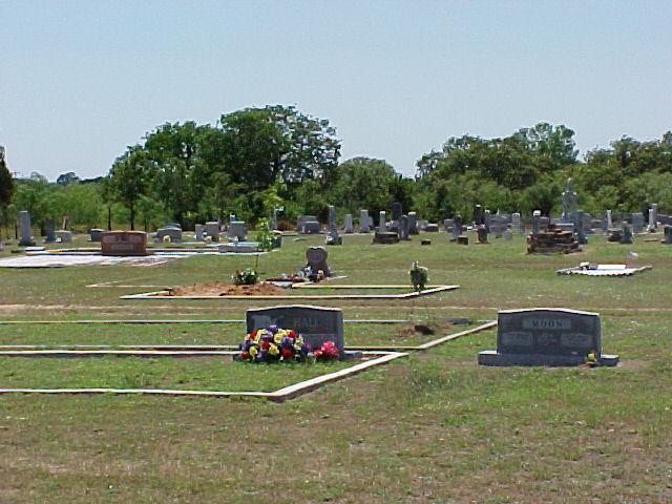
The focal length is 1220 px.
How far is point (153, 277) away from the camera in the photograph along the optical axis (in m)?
35.8

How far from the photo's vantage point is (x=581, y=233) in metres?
51.2

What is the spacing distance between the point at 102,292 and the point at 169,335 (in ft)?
37.3

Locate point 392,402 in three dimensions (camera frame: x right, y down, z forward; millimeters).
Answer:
(582, 1560, 12602)

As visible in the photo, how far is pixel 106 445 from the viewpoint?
34.9 ft

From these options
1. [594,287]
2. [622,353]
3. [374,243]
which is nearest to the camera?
[622,353]

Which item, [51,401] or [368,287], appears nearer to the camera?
[51,401]

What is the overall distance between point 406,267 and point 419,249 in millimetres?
10200

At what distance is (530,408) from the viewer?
39.0ft

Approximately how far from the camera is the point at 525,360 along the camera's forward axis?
14938 millimetres

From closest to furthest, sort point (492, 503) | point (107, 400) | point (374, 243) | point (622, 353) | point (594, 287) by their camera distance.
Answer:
1. point (492, 503)
2. point (107, 400)
3. point (622, 353)
4. point (594, 287)
5. point (374, 243)

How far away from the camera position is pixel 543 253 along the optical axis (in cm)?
4391

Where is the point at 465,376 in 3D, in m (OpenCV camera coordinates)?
(1.50, 1.44, 14.11)

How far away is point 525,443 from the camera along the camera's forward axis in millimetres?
10383

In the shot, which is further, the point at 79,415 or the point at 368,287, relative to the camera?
the point at 368,287

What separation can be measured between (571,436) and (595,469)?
1199 millimetres

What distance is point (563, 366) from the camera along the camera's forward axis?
48.1 feet

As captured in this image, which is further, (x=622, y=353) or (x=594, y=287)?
(x=594, y=287)

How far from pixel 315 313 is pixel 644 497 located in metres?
7.80

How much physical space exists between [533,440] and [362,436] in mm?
1523

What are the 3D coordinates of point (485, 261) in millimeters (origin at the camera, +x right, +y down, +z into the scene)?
(4964, 331, 40375)

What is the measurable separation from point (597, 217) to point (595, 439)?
70.9 metres

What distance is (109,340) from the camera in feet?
61.8
